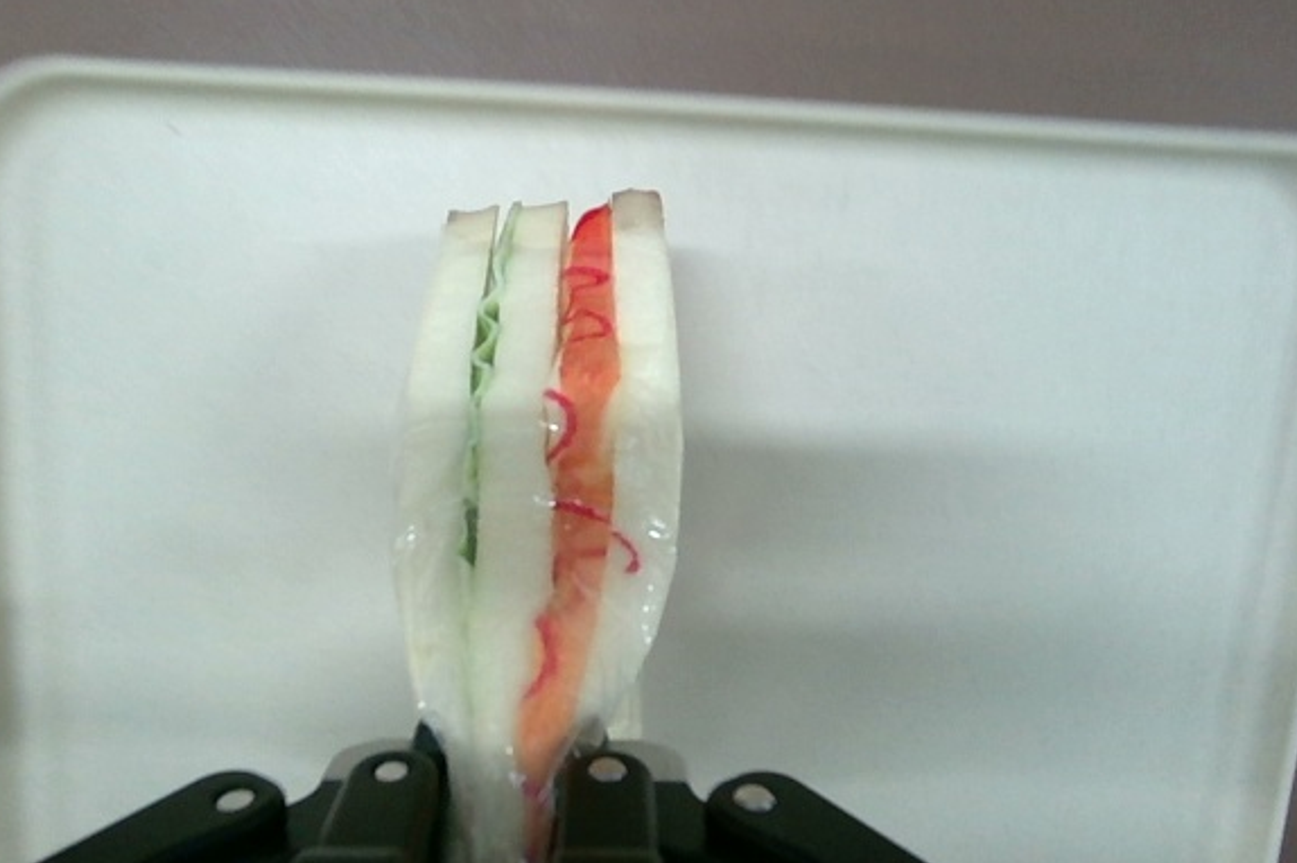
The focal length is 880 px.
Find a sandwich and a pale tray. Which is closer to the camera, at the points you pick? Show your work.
Sandwich: pixel (541, 547), depth ≈ 13.6 cm
Pale tray: pixel (995, 434), depth ≈ 24.5 cm
Compare the depths: 13.6 < 24.5
Closer to the camera: sandwich
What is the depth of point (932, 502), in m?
0.246
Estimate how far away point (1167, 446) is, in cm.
24.7
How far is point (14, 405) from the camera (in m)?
0.235
